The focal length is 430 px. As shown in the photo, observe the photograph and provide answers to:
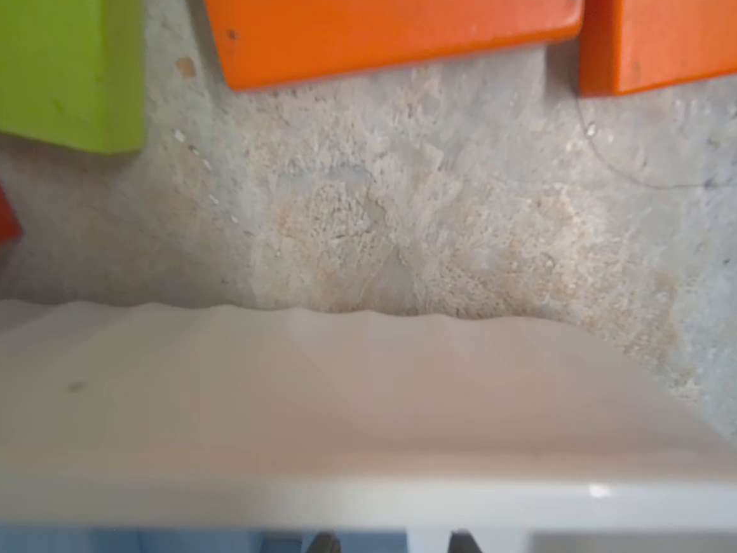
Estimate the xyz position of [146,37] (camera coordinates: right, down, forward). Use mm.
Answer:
(-41, -41, 85)

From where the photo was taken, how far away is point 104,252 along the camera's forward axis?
97 millimetres

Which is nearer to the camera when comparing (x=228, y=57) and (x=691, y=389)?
(x=228, y=57)

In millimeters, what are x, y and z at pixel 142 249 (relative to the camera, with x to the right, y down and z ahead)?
(-49, -5, 97)

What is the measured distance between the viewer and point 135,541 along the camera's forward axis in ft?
0.334

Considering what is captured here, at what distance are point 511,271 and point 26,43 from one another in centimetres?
9.7

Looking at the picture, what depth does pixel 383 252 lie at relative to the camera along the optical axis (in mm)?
95

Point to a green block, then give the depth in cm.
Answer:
[27,24], 7.6 cm

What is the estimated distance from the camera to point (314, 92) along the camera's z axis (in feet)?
0.283

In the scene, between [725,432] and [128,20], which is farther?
[725,432]

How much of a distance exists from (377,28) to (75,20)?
49 mm

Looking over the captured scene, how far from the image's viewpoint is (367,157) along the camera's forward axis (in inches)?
3.52

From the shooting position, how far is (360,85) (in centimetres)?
8.5

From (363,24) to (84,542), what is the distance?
0.108 meters

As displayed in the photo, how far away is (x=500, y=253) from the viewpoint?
0.311ft

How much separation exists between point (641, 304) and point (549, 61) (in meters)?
0.057

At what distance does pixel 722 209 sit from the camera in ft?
0.298

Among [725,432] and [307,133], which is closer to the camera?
[307,133]
